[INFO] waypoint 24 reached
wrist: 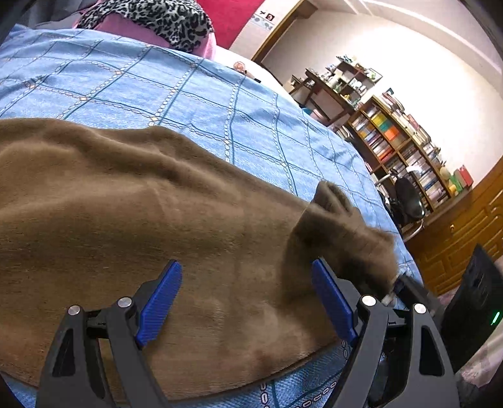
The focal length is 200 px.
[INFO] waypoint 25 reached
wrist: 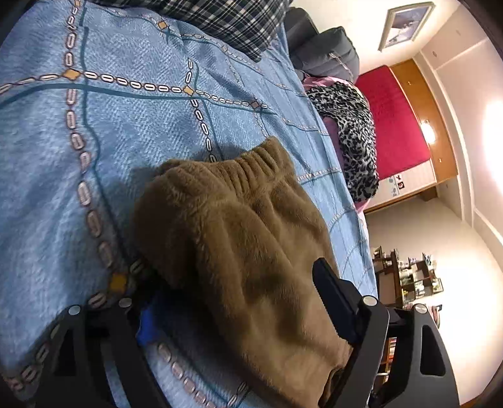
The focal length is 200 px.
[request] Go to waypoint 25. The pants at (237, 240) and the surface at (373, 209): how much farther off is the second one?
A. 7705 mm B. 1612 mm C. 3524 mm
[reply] C.
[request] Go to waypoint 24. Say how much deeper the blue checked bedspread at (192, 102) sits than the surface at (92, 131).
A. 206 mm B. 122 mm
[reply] A.
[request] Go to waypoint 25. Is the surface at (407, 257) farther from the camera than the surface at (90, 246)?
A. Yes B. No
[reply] A.
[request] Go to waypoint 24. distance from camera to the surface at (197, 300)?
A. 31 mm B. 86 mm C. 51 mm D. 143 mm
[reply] D.
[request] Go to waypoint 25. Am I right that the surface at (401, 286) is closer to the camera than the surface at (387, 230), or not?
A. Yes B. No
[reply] A.
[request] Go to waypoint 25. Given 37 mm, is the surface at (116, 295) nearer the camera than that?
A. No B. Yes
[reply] A.
